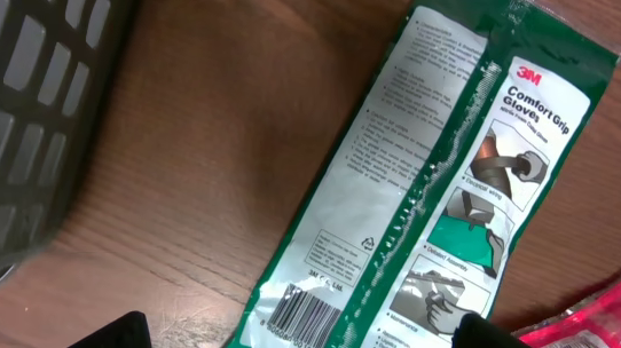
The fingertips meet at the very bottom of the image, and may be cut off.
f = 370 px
Input: Tell me whether the red snack bag located at x=600, y=339 sits left of the fingers.
A. No
B. Yes
Output: A. No
Input: right of the claw: the green glove package located at x=427, y=194?
A. Yes
B. No
Output: A. Yes
Input: What's the depth to the green glove package located at x=427, y=194?
A. 15.3cm
B. 22.9cm
Output: B. 22.9cm
Input: What's the along-axis gap between the gripper tips and the red snack bag located at x=600, y=339?
A. 9.8cm
B. 17.5cm
Output: A. 9.8cm
